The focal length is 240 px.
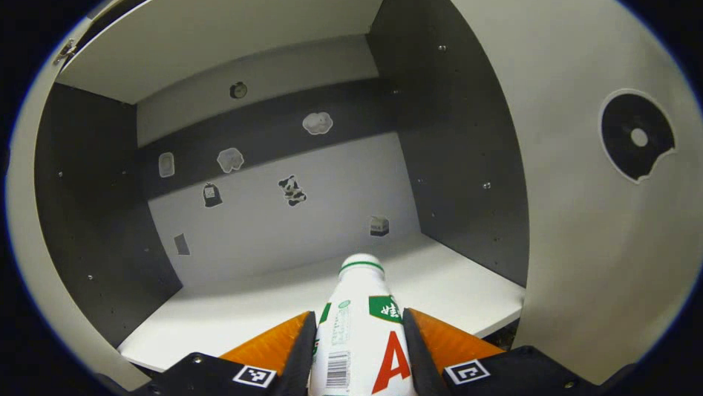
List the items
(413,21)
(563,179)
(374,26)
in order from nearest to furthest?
(563,179)
(413,21)
(374,26)

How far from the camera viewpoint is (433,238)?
0.37 metres

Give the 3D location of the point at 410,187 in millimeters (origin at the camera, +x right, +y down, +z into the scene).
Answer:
(103, -20, 404)

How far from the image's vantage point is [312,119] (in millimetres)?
372

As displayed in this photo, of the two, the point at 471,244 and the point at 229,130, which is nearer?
the point at 471,244

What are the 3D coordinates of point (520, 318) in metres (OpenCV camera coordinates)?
(0.160, 0.132, 0.155)

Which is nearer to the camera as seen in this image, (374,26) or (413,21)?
(413,21)

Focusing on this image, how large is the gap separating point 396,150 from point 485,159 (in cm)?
21.5

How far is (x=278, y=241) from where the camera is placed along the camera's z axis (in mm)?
375

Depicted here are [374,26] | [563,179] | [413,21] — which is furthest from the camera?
[374,26]

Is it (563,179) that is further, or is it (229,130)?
(229,130)

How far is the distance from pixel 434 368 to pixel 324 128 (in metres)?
0.38

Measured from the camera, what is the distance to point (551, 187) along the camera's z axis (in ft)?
0.38

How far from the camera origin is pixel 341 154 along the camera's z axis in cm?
38.2

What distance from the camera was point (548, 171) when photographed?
117 millimetres

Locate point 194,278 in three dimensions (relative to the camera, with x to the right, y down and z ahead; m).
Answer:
(-0.297, 0.172, 0.354)

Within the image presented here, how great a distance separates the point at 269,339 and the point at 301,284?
23.2cm

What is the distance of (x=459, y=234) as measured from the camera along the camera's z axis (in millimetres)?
281

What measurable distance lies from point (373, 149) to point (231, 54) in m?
0.33

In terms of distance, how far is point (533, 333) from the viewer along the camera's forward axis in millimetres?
136

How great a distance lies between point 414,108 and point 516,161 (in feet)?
0.61

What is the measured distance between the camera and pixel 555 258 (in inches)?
4.69

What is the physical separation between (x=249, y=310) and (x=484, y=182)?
1.080 feet
